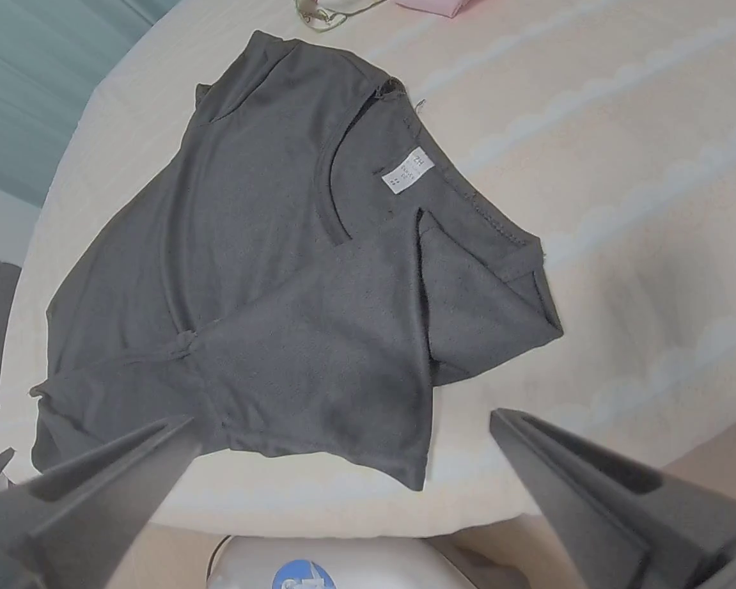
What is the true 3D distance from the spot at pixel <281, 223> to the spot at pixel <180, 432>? roughly 17.7 cm
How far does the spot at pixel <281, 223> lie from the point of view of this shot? roughly 23.2 cm
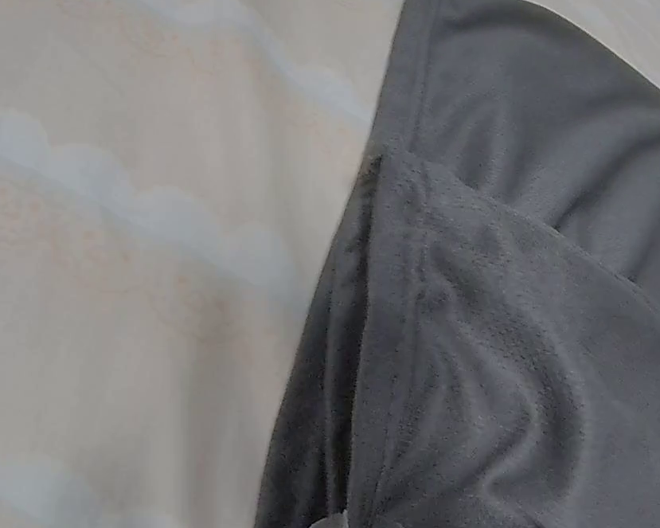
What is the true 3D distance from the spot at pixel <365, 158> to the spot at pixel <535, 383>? roughly 9.1 cm
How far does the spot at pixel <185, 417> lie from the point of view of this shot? roughly 9.2 cm
